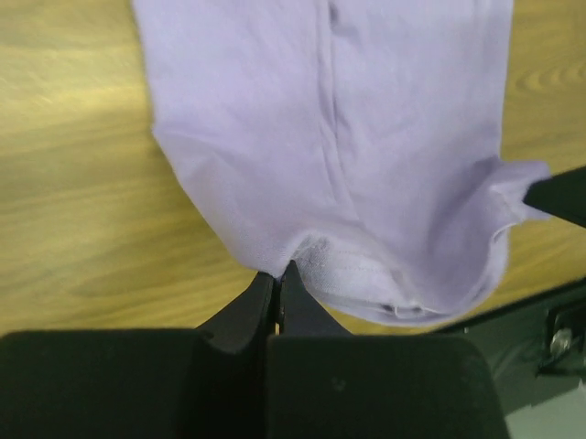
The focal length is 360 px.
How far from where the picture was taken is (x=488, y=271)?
0.206 m

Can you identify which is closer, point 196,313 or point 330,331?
point 330,331

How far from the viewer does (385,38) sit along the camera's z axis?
0.698 feet

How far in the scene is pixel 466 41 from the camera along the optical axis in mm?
232

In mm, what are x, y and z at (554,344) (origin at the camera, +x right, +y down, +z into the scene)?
(252, 118, 345)

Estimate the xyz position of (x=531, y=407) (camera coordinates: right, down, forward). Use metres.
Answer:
(0.251, 0.195, 0.377)

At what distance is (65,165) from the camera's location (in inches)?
7.23

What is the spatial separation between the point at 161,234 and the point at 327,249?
10.8cm

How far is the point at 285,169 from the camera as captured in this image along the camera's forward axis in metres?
0.216

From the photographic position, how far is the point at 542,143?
0.918 feet

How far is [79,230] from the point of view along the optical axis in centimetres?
19.4

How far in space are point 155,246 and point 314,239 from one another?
0.110m

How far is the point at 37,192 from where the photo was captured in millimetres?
183

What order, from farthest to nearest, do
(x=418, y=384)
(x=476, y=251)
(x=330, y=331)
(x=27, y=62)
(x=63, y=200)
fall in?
1. (x=476, y=251)
2. (x=63, y=200)
3. (x=27, y=62)
4. (x=330, y=331)
5. (x=418, y=384)

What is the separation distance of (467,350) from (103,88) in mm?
202

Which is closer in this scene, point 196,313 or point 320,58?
point 320,58

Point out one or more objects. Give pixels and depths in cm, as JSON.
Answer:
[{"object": "lavender t-shirt", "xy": [366, 137], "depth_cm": 22.7}]

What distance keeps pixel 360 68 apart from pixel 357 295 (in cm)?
13.6
